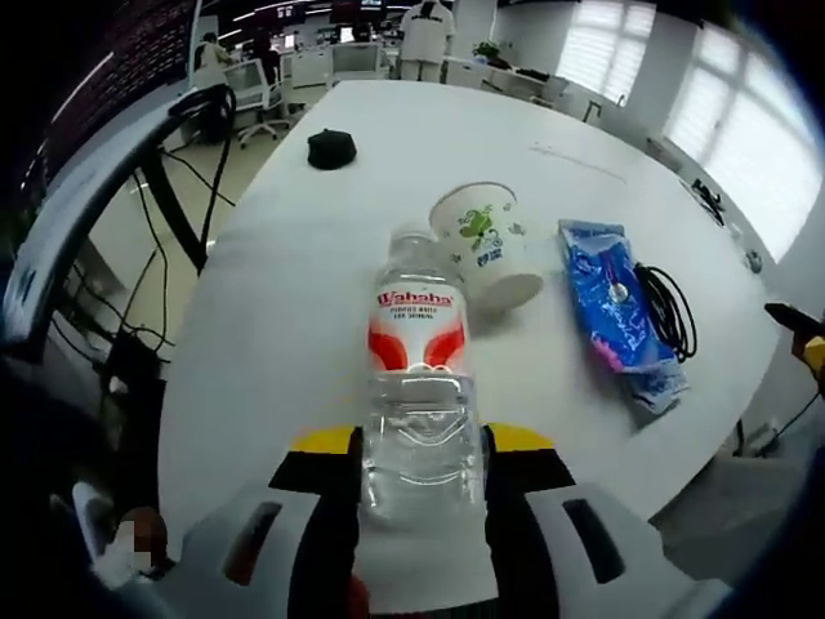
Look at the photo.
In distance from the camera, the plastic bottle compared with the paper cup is closer.
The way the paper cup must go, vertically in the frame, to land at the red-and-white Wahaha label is down.
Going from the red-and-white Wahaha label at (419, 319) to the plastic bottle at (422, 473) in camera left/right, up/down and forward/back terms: 1 mm right, 56 mm down and 37 mm back.
